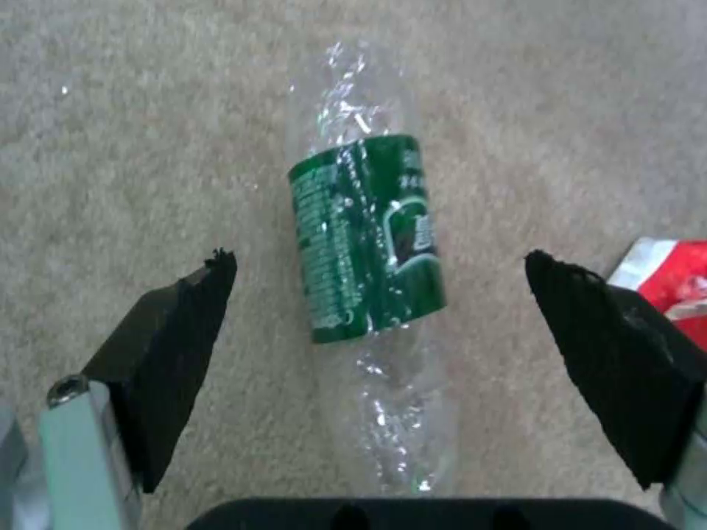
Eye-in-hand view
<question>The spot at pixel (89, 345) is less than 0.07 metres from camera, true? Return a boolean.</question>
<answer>false</answer>
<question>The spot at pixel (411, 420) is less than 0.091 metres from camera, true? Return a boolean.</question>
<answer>false</answer>
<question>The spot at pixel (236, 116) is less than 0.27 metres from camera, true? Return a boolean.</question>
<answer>true</answer>
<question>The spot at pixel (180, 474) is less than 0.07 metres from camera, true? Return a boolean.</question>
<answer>false</answer>
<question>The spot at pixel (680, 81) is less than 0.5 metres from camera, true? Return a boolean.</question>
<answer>true</answer>
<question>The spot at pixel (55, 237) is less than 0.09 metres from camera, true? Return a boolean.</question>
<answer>false</answer>
